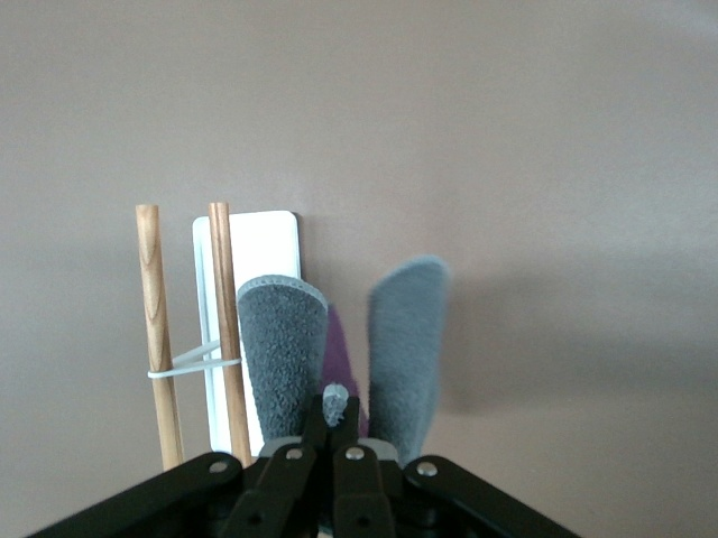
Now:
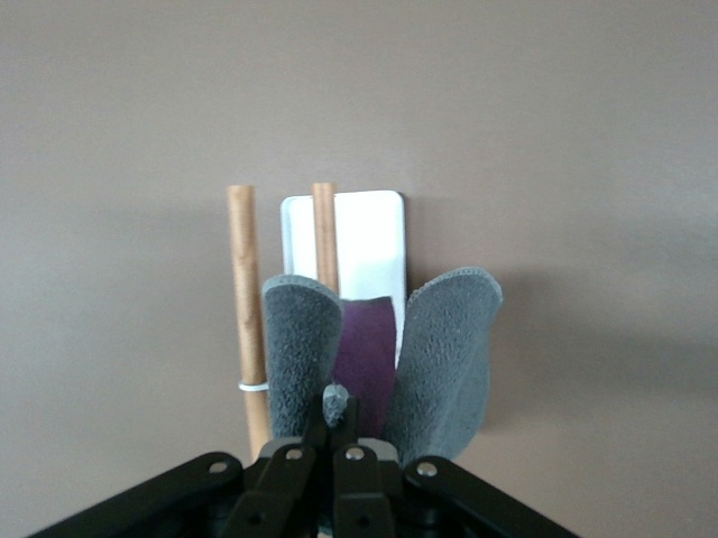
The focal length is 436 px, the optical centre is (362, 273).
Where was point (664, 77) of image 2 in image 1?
[490, 123]
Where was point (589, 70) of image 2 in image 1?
[437, 115]
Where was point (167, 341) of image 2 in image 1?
[86, 353]
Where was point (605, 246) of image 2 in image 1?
[457, 253]
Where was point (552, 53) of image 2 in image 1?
[409, 102]
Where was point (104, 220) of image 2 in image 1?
[23, 241]
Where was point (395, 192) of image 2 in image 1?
[289, 212]
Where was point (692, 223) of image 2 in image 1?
[518, 233]
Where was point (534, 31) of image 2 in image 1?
[395, 85]
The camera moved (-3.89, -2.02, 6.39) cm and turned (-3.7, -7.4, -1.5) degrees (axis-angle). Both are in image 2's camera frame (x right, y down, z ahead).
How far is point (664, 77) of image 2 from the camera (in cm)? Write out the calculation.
Same point in image 1: (490, 123)
Lens distortion: small
Without the rotation = (490, 123) rotated by (3.7, 7.4, 1.5) degrees = (563, 87)
Shift in x = 563 − 664 = -101 px
Pixels from centre = 563 − 362 = 201 px
Depth = (focal length × move right − pixels from centre × move ahead) ÷ shift = (436 × (-3.89) − 201 × 6.39) ÷ (-101) = (-1696.04 − 1284.39) ÷ (-101) = -2980.43 ÷ (-101) = 29.5 cm
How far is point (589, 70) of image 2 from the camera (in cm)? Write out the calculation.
Same point in image 1: (437, 115)
Lens distortion: small
Without the rotation = (437, 115) rotated by (3.7, 7.4, 1.5) degrees = (504, 79)
Shift in x = 504 − 589 = -85 px
Pixels from centre = 504 − 362 = 142 px
Depth = (focal length × move right − pixels from centre × move ahead) ÷ shift = (436 × (-3.89) − 142 × 6.39) ÷ (-85) = (-1696.04 − 907.38) ÷ (-85) = -2603.42 ÷ (-85) = 30.6 cm
